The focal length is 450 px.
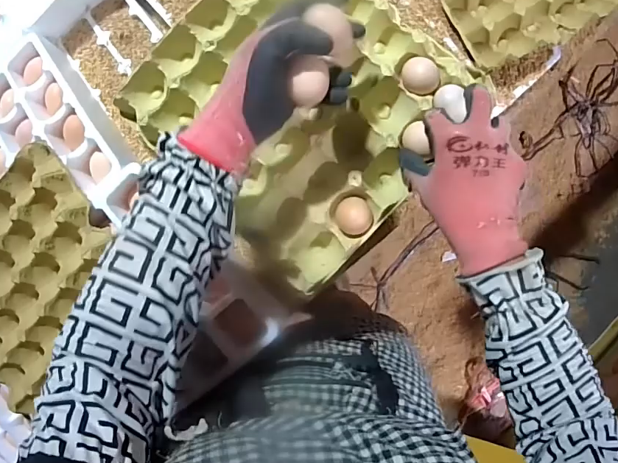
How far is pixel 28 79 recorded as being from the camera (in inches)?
18.25

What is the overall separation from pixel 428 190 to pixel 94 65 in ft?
1.46

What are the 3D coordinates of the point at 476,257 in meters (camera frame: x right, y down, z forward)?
(0.131, 0.020, 0.335)

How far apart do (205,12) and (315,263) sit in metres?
0.29

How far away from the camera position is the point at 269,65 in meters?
0.30

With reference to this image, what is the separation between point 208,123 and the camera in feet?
1.02

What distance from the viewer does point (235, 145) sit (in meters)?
0.32

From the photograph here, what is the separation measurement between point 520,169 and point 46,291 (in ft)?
1.61

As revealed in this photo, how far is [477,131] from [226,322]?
0.32 m

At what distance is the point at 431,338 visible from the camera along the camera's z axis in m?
1.33

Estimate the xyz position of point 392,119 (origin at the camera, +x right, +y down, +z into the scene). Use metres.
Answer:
(0.087, -0.115, 0.453)

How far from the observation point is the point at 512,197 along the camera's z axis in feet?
1.12

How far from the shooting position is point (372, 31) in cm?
43.1

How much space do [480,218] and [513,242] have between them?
3.5 centimetres

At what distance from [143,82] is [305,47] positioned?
0.726ft

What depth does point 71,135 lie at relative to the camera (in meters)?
0.48

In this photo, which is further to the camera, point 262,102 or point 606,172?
point 606,172

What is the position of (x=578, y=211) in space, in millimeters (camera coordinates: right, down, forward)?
(882, -59, 1284)

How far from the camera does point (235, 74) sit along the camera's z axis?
0.988 ft
